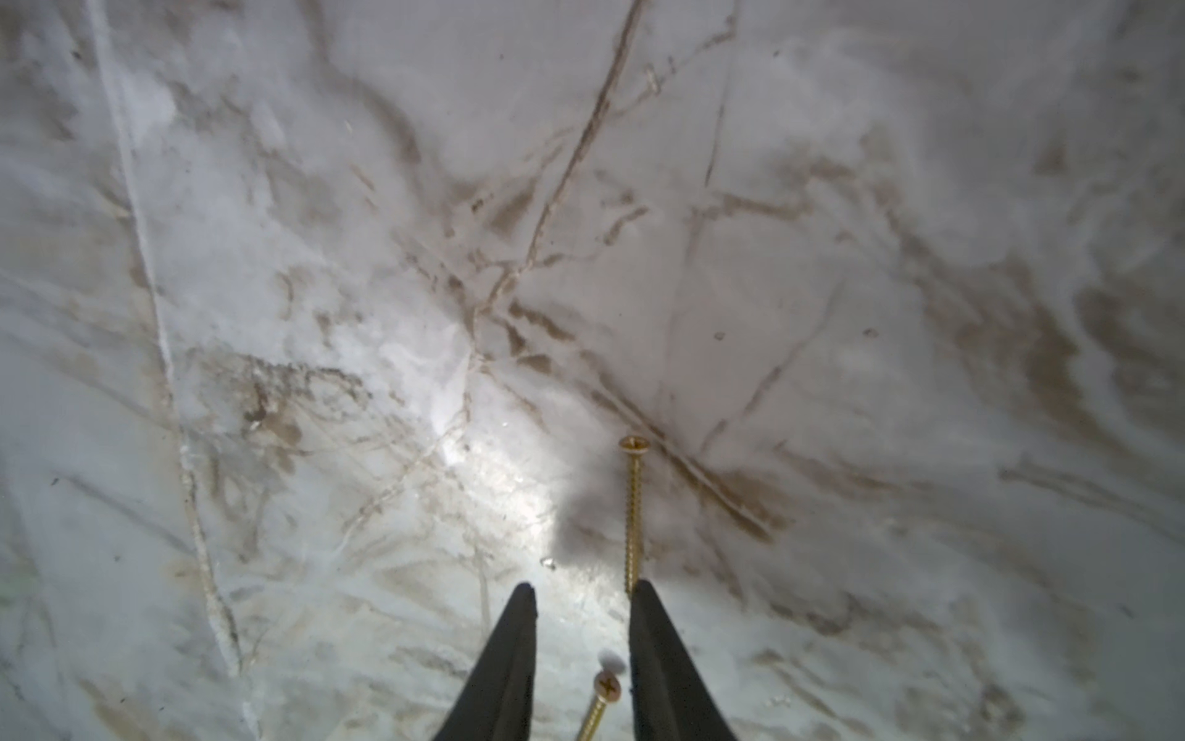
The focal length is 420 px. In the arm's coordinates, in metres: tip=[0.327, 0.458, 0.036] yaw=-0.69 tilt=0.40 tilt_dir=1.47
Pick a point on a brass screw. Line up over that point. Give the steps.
Brass screw: pixel (636, 446)
Where the gripper would land: (590, 572)
Gap right in the picture: about 0.012 m
Gap up in the picture: about 0.033 m
Picture right, in the arm's axes = (cos(yaw), sin(yaw)) = (cos(-0.69), sin(-0.69)) = (0.771, -0.637)
Picture up, in the arm's axes = (-sin(yaw), cos(yaw)) = (0.637, 0.771)
Move = gap right * picture right + gap up * picture up = 0.012 * (0.771, -0.637) + 0.033 * (0.637, 0.771) = (0.030, 0.018) m
Goal = tip + move = (0.327, 0.458) + (0.030, 0.018) = (0.357, 0.476) m
Distance to move = sqrt(0.030^2 + 0.018^2) = 0.035 m
Lined up before the move (within 0.02 m)? 0.035 >= 0.02, so no
